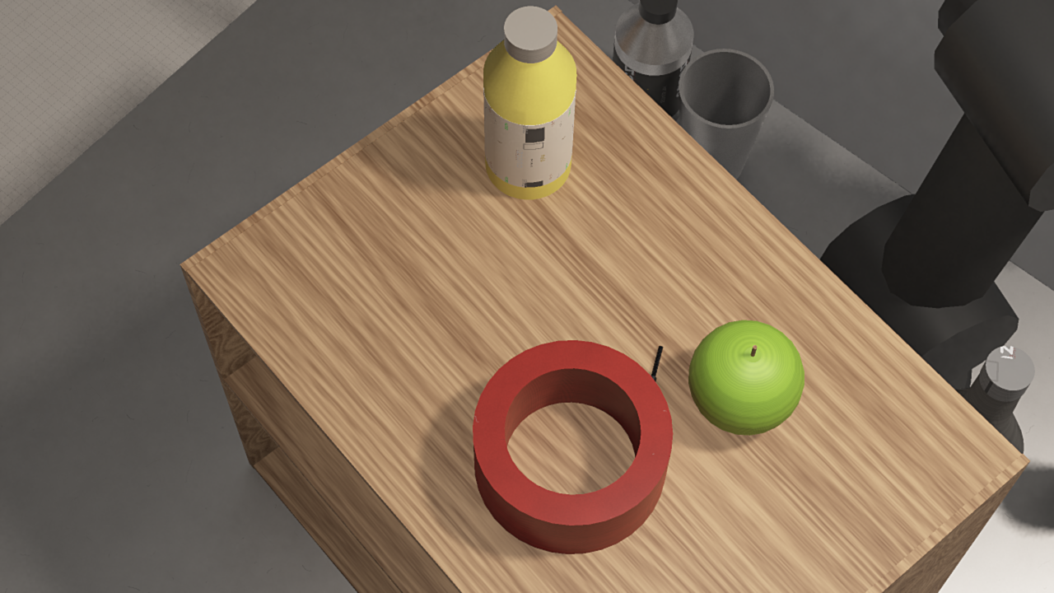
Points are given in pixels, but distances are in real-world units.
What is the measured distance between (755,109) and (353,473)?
0.479 metres

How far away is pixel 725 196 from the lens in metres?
1.112

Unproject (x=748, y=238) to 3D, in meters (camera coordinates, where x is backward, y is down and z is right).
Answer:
(-1.099, -0.036, 0.137)

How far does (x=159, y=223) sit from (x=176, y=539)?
0.278 metres

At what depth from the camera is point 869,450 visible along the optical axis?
1.035m

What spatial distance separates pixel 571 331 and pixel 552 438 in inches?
2.78

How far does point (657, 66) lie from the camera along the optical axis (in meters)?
1.428

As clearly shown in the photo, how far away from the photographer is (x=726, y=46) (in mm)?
1713

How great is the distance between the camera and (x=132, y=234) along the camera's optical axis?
57.80 inches

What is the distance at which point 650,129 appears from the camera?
1.134 m

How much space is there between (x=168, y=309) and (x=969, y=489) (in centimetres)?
69.2

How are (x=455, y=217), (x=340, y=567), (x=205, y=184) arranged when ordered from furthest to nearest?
(x=205, y=184) > (x=340, y=567) > (x=455, y=217)

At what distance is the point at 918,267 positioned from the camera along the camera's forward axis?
120.4 cm

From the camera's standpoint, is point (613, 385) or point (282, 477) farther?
point (282, 477)

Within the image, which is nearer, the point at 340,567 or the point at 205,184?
the point at 340,567

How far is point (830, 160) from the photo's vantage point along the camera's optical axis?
1507 millimetres

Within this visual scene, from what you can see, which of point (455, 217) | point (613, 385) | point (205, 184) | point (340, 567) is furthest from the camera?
point (205, 184)

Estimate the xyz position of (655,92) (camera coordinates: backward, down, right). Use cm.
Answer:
(-146.2, -16.8, 10.6)

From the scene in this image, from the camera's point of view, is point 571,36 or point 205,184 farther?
point 205,184

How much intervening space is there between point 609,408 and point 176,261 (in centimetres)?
54.8

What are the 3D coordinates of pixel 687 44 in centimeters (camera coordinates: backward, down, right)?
(-143.3, -20.3, 13.0)

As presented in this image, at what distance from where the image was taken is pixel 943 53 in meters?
1.083

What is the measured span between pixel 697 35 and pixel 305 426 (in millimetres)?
702
